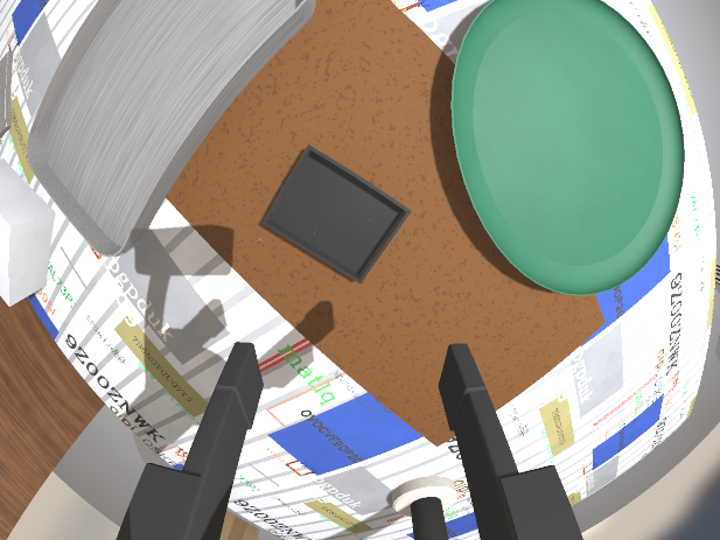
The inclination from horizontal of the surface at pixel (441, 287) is 0°.
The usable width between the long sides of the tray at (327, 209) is 61 millimeters.
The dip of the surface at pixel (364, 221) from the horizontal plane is 0°.
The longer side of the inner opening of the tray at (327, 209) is 81 millimeters.
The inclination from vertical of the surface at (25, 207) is 0°.
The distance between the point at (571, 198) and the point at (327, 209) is 203 millimeters.
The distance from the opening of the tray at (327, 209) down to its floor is 12 millimeters.
